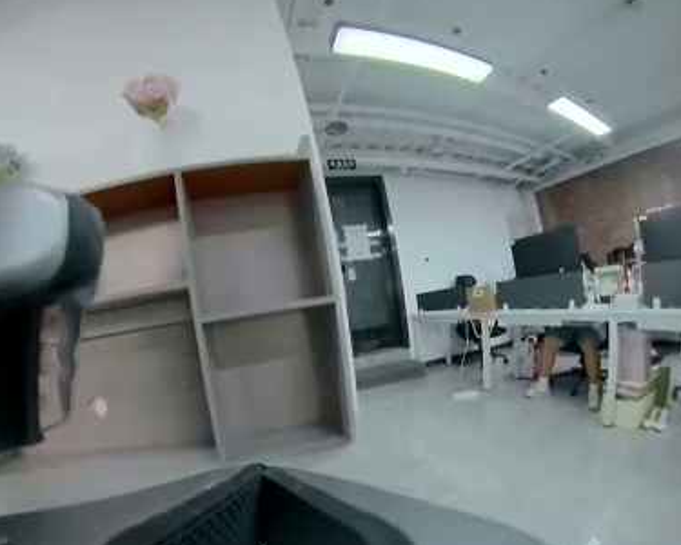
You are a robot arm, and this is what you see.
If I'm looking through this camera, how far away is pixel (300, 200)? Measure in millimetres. Around 611 mm.
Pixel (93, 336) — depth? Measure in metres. Estimated at 0.429 m.
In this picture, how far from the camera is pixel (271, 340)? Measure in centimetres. 56.0 cm, roughly.
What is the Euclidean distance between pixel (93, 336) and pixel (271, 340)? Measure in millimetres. 403 mm or so.
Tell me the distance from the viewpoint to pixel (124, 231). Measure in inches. Roughly 19.8 in from the viewpoint.
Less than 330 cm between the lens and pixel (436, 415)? yes
